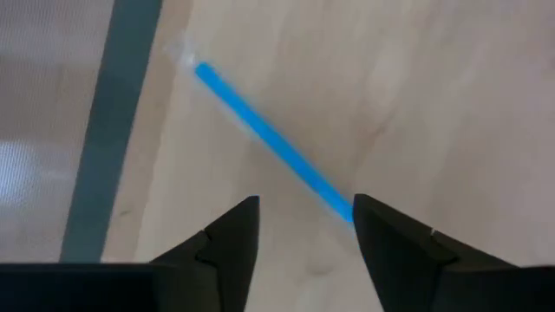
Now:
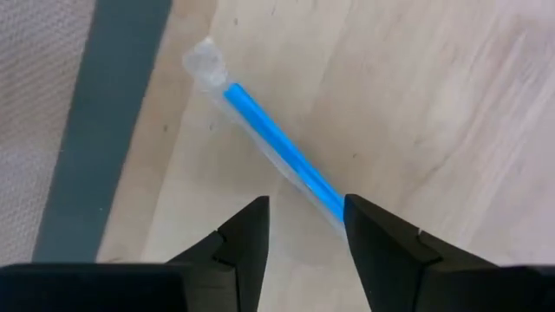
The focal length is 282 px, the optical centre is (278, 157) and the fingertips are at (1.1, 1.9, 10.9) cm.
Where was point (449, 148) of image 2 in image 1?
[392, 110]
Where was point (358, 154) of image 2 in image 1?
[310, 119]
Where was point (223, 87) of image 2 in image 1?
[193, 66]
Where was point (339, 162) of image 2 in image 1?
[295, 125]
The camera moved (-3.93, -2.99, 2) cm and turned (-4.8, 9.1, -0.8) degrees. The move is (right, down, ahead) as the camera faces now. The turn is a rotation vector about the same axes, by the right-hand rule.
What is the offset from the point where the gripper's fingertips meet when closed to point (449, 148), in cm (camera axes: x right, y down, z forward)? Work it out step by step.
Same point in image 1: (392, 110)
Lens distortion: small
With the camera's turn undone = (392, 110) rotated by (4.8, -9.1, 0.8) degrees = (345, 90)
Parallax in x = 345 - 449 = -104 px
Pixels from centre = 345 - 278 = 67 px
Depth = (focal length * move right - pixels from centre * move ahead) / parallax = (282 * (-3.93) - 67 * 2) / (-104) = (-1108.26 - 134) / (-104) = -1242.26 / (-104) = 11.9 cm
Right of the camera = (x - centre x) * depth / focal length = (449 - 278) * 11.9 / 282 = 7.2 cm
Down from the camera = (y - centre y) * depth / focal length = (148 - 157) * 11.9 / 282 = -0.4 cm
Offset = (right, down, depth) - fingertips = (7.2, -0.4, 11.9) - (1.1, 1.9, 10.9) = (6.1, -2.3, 1.0) cm
Between the fingers? no
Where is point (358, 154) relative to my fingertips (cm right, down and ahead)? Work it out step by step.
Same point in image 1: (310, 119)
Lens distortion: small
With the camera's turn undone = (310, 119) rotated by (4.8, -9.1, 0.8) degrees = (266, 95)
Parallax in x = 266 - 358 = -92 px
Pixels from centre = 266 - 278 = -12 px
Depth = (focal length * move right - pixels from centre * move ahead) / parallax = (282 * (-3.93) - (-12) * 2) / (-92) = (-1108.26 - (-24)) / (-92) = -1084.26 / (-92) = 11.8 cm
Right of the camera = (x - centre x) * depth / focal length = (358 - 278) * 11.8 / 282 = 3.3 cm
Down from the camera = (y - centre y) * depth / focal length = (154 - 157) * 11.8 / 282 = -0.1 cm
Offset = (right, down, depth) - fingertips = (3.3, -0.1, 11.8) - (1.1, 1.9, 10.9) = (2.2, -2.0, 0.9) cm
Between the fingers? no
